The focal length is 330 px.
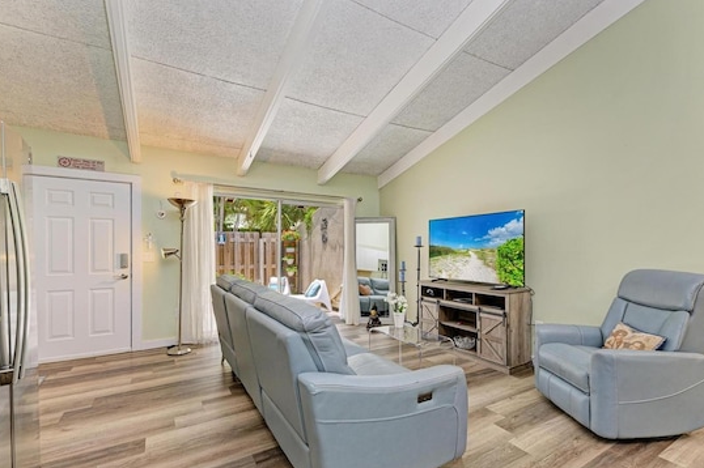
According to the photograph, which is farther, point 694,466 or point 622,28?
point 622,28

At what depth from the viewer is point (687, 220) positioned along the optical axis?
241 centimetres

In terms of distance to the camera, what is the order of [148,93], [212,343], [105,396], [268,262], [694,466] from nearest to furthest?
1. [694,466]
2. [105,396]
3. [148,93]
4. [212,343]
5. [268,262]

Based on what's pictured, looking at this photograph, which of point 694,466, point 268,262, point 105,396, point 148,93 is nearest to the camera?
point 694,466

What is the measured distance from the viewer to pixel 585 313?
3024mm

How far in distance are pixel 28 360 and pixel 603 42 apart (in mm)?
4550

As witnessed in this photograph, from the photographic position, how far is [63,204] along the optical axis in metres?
3.66

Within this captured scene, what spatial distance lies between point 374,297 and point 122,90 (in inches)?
162

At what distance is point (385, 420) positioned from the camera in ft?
4.62

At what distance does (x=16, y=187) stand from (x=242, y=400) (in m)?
2.03

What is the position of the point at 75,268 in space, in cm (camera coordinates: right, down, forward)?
(-310, 40, 369)

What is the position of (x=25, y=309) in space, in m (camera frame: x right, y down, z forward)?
(-1.29, 0.30, 1.30)

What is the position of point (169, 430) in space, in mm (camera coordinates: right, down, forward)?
(-1230, 1332, 2164)

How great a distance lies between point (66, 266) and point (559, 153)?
17.6 ft

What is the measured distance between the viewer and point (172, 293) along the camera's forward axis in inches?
165

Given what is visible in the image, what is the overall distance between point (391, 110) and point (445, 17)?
1.01m

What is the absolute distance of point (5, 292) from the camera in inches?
49.2

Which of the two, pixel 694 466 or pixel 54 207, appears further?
pixel 54 207

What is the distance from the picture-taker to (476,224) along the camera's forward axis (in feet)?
12.2

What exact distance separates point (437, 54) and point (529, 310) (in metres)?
2.71

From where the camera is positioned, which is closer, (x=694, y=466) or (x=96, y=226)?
(x=694, y=466)

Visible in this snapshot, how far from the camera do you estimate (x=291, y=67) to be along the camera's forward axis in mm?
2825

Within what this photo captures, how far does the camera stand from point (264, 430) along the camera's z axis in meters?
2.16
